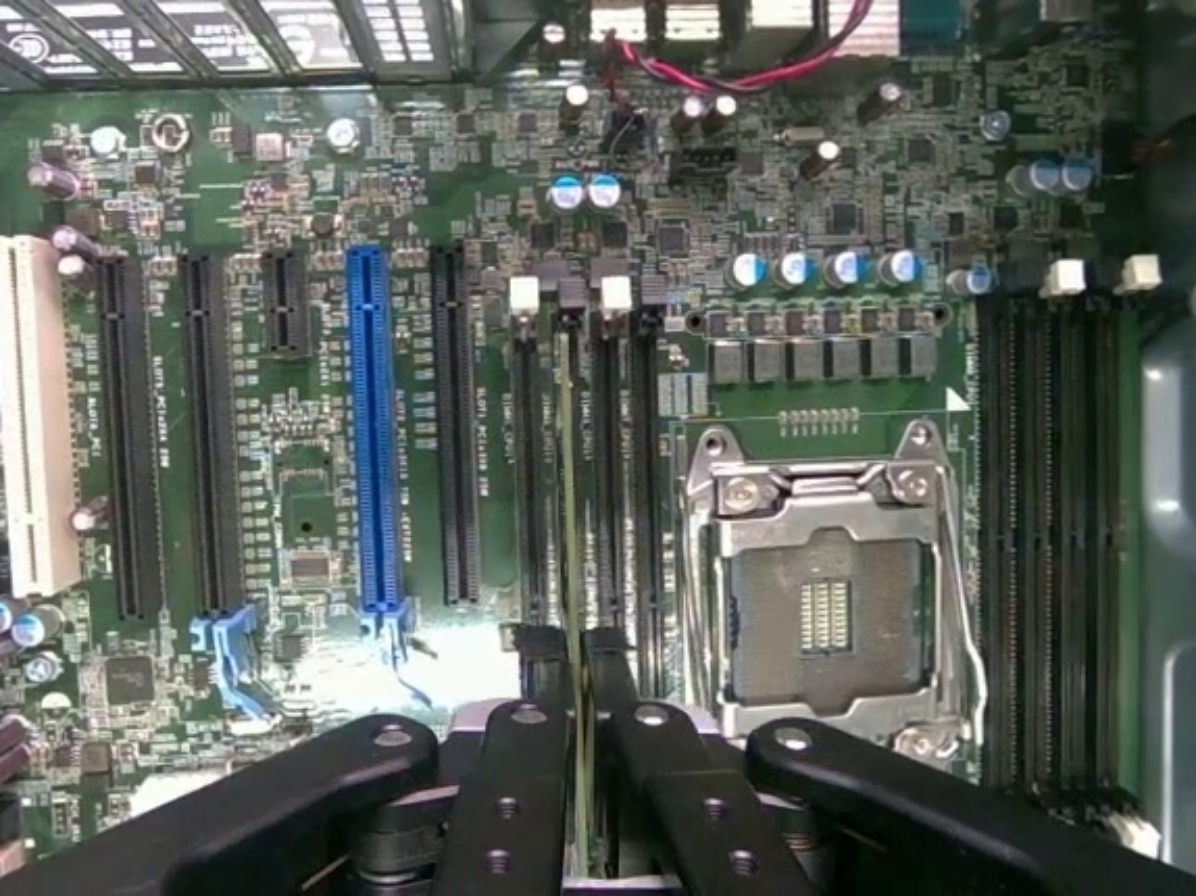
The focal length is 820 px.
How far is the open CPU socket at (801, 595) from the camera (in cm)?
21.9
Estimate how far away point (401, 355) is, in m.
0.211
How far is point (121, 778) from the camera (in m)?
0.212
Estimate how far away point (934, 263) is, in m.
0.218
